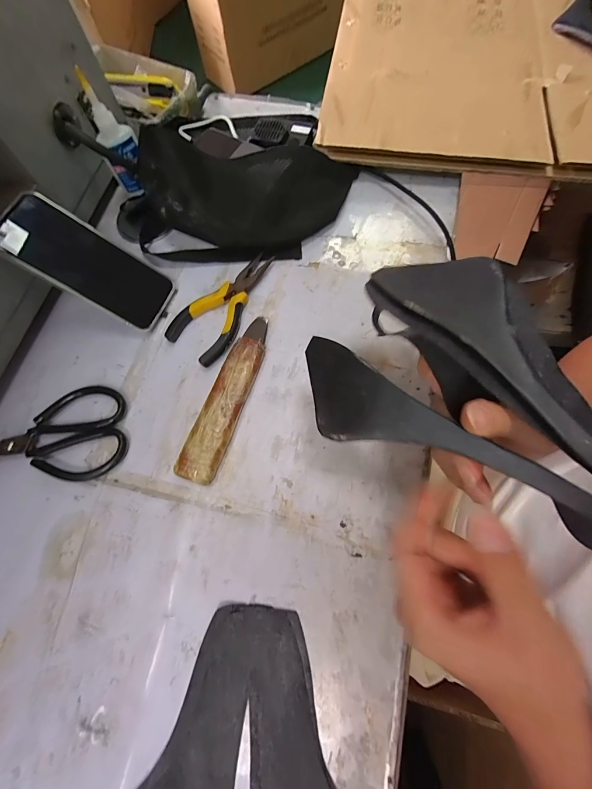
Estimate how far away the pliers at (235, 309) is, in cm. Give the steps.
Edges: (166, 339), (272, 257)
True size parallel to the image plane ≈ 15.7 cm
Size in the image = √((272 - 166)² + (339 - 257)²) = 134 px
Focal length ≈ 330 px
Depth = focal length × true size / size in the image = 330 × 15.7 / 134 = 38.7 cm
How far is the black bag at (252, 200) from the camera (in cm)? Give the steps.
Edges: (137, 149), (357, 177)
True size parallel to the image plane ≈ 26.5 cm
Size in the image = √((357 - 137)² + (177 - 149)²) = 222 px
Depth = focal length × true size / size in the image = 330 × 26.5 / 222 = 39.4 cm
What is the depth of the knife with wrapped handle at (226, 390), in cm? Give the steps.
Edges: (266, 319), (190, 481)
True size parallel to the image plane ≈ 19.1 cm
Size in the image = √((266 - 190)² + (481 - 319)²) = 179 px
Depth = focal length × true size / size in the image = 330 × 19.1 / 179 = 35.2 cm
